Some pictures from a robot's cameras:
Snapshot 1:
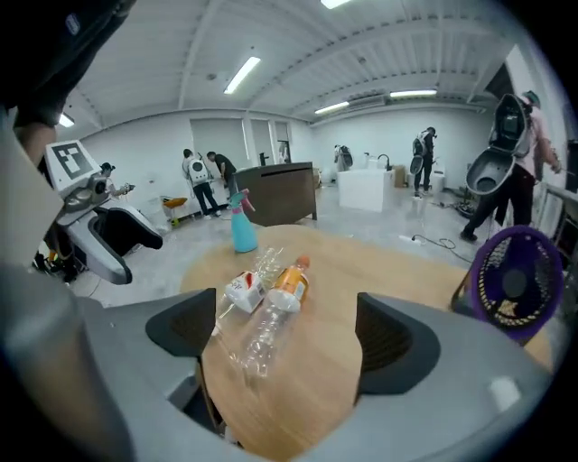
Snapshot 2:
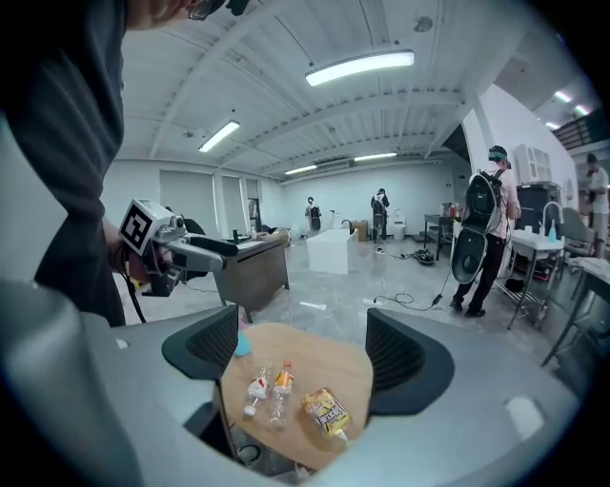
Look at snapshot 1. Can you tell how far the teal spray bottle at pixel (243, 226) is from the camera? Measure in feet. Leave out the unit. 1.4
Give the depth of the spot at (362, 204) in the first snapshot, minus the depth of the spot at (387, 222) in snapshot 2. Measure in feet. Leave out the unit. -8.6
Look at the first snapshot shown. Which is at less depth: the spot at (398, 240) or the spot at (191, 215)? spot at (398, 240)
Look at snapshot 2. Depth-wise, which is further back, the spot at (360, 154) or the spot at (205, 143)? spot at (360, 154)
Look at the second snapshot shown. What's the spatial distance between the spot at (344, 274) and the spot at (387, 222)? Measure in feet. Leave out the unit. 11.1
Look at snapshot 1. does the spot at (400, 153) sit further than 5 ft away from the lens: yep
